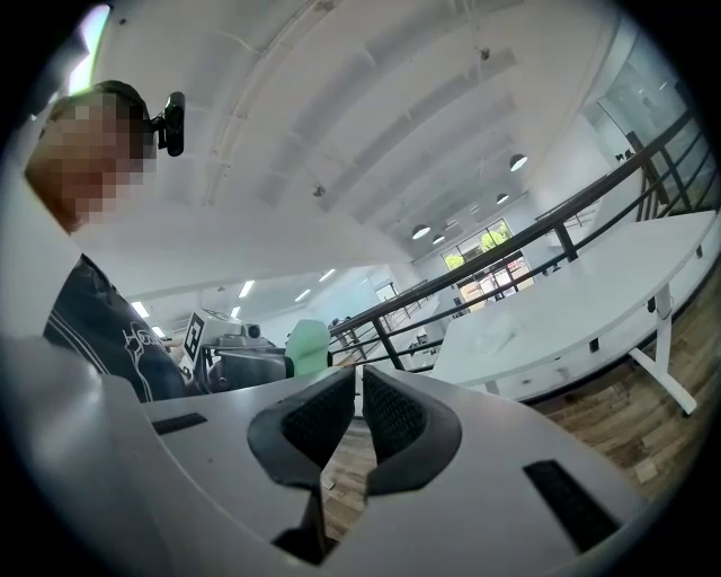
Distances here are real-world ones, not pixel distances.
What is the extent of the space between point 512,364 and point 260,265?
3118 mm

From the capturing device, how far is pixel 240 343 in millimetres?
192

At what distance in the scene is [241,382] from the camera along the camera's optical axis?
6.50 inches

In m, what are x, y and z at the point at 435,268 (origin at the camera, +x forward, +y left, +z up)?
(7.179, -3.289, 0.719)

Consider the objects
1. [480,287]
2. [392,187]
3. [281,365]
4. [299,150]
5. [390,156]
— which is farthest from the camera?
[480,287]

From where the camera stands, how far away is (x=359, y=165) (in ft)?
11.27

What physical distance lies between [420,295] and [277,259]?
2658 mm

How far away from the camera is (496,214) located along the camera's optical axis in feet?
19.54

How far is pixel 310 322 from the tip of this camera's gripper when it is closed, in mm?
77

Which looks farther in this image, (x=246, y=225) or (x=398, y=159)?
(x=398, y=159)

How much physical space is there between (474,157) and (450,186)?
1.30 meters

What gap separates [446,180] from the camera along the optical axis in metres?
4.78

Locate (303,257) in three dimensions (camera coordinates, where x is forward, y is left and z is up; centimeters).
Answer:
(340.6, 119.0, 57.0)

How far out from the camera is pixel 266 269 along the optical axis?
104.96 inches

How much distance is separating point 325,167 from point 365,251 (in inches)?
109.13

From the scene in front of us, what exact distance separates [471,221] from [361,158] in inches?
211.54

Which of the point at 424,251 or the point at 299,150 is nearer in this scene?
the point at 299,150

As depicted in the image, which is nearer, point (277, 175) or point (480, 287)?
point (277, 175)

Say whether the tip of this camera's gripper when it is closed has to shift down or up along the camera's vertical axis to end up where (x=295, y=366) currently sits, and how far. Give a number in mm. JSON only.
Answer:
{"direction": "down", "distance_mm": 28}

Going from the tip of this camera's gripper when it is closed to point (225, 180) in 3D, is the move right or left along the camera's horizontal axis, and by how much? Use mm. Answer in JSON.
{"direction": "left", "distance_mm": 2110}

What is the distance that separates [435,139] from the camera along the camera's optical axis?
3.26 metres

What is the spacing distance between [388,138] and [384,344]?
395.9 centimetres

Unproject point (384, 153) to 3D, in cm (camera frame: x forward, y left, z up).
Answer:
(313.7, -51.0, 283.6)

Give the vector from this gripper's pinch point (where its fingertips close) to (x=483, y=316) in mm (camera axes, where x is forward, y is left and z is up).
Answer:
(641, -627, -104)

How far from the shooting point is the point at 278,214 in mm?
3175

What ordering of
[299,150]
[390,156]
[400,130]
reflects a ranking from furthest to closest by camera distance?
[390,156] > [400,130] > [299,150]

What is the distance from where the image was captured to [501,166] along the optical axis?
14.644ft
